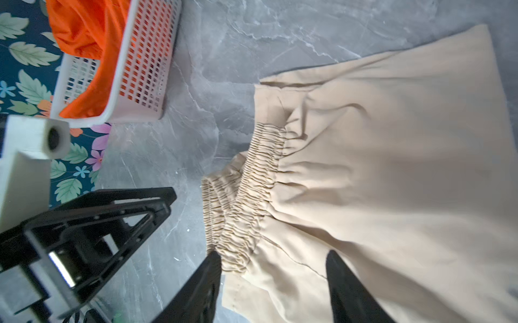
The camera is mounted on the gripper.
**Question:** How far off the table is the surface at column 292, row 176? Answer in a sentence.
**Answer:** Its height is 42 millimeters.

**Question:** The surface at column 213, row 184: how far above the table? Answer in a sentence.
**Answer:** Its height is 71 millimeters.

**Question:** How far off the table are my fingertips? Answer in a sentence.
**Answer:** The drop is 147 millimeters.

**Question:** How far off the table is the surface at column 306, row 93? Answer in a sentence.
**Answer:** Its height is 19 millimeters.

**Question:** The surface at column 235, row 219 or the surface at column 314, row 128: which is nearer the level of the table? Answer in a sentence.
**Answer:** It's the surface at column 314, row 128.

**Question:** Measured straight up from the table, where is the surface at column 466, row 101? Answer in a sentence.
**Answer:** It's 0 millimeters up.

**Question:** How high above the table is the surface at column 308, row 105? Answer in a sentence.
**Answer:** It's 21 millimeters up.

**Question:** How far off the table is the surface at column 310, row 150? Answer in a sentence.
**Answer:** It's 31 millimeters up.

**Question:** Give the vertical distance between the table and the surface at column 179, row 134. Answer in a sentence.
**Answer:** It's 0 millimeters up.

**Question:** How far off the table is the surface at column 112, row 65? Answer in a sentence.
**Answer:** Its height is 105 millimeters.

